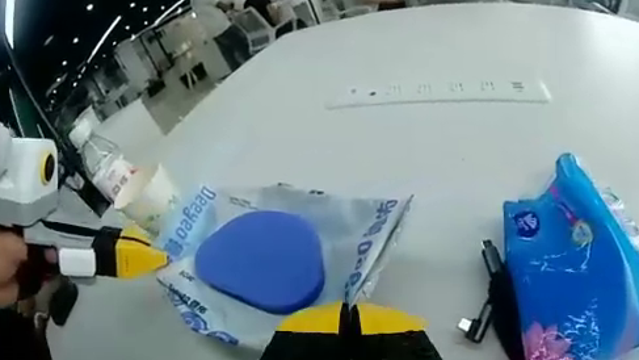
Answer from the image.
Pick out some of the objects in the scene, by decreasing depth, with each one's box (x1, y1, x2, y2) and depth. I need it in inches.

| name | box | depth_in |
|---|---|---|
| office chair | [234, 8, 274, 55] | 97.1 |
| white power strip | [327, 79, 551, 109] | 12.4 |
| paper cup | [114, 166, 178, 236] | 8.7 |
| blue rounded object | [194, 212, 325, 314] | 6.6 |
| clear plastic packaging bag | [156, 185, 413, 348] | 6.5 |

